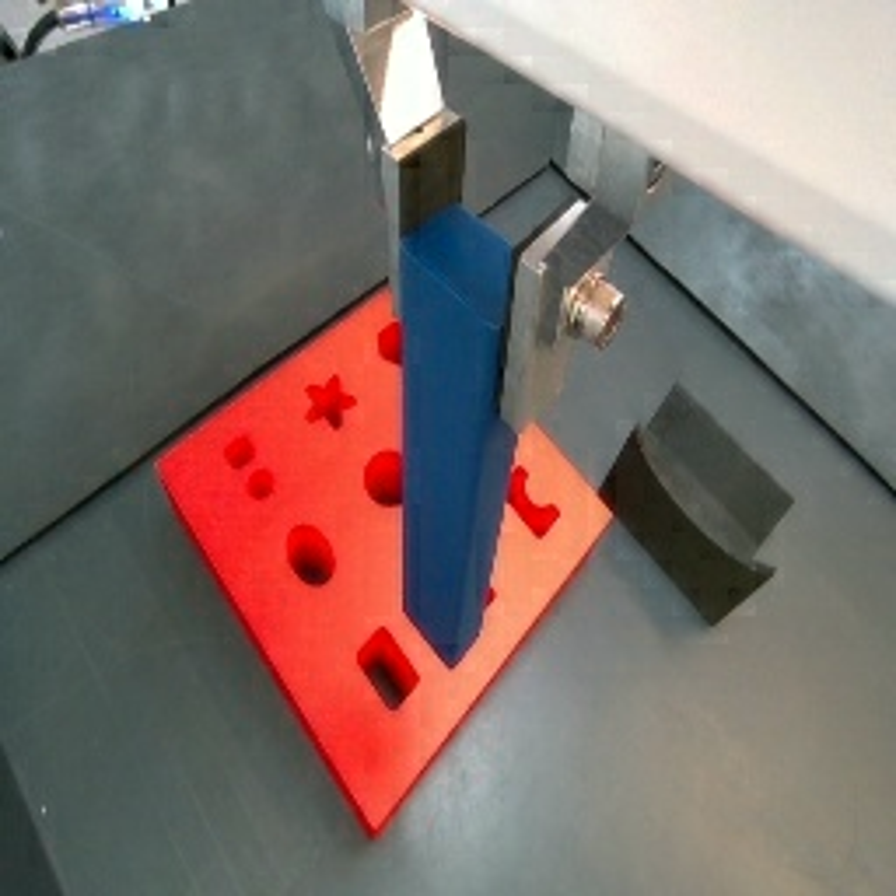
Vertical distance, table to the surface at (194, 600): 0.0cm.
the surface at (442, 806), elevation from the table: 0.0cm.
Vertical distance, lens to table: 38.1cm.
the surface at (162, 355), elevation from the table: 3.9cm.
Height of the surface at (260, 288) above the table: 4.0cm.
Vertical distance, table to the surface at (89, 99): 14.2cm.
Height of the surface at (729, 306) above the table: 1.7cm.
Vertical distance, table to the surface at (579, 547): 4.7cm.
